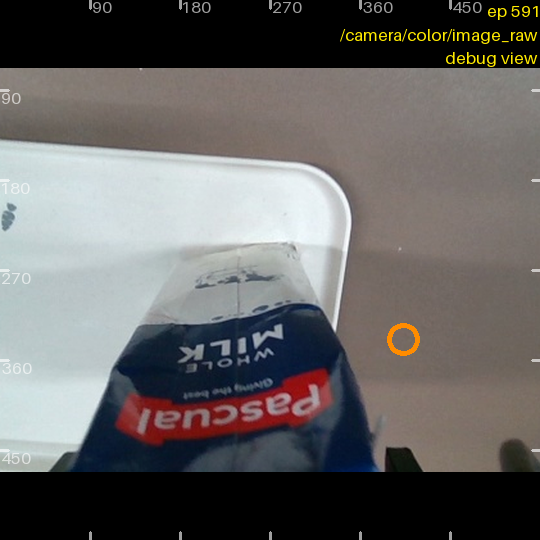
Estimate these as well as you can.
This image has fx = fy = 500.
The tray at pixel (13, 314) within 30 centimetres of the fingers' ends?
yes
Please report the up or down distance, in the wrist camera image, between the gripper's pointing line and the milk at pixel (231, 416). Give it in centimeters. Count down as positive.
-3.1
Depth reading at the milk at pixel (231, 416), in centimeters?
11.9
